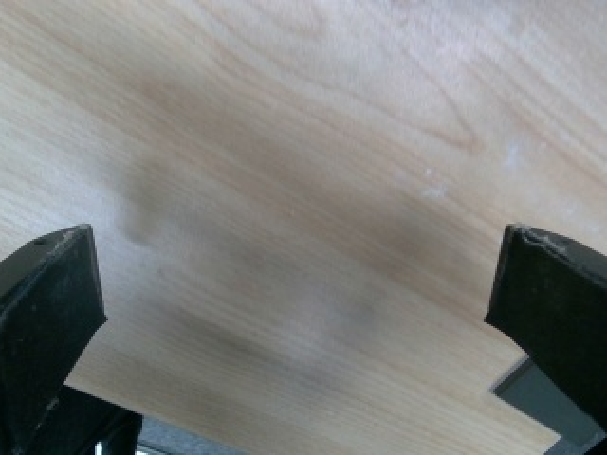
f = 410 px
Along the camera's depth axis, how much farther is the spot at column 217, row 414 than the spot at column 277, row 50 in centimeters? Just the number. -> 3.5
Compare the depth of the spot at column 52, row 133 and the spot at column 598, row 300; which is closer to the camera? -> spot at column 598, row 300
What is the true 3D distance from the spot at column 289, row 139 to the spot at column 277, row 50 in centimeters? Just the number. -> 2.0
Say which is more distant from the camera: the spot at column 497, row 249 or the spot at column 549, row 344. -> spot at column 497, row 249
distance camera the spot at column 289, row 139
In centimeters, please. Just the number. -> 9.8
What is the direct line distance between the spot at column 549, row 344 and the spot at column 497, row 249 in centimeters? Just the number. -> 3.9
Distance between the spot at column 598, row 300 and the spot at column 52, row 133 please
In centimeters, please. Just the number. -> 11.3
